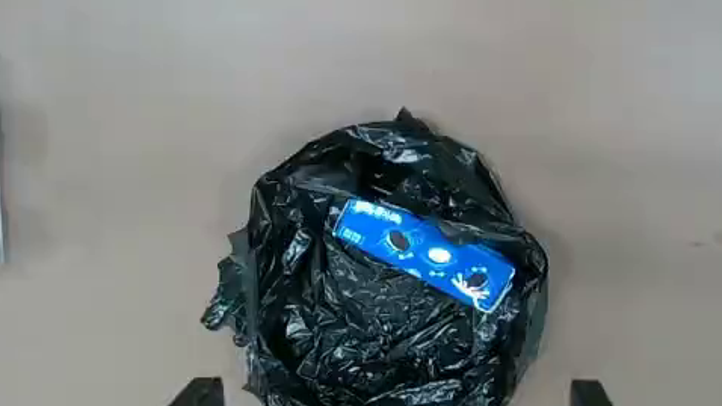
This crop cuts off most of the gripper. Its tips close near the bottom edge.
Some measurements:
How far must I translate sideways so my jaws align with the blue packet at <470, 272>? Answer: About 1.5 inches to the right.
What is the distance between the camera and the blue packet at <470, 272>? Answer: It's 22.4 inches away.
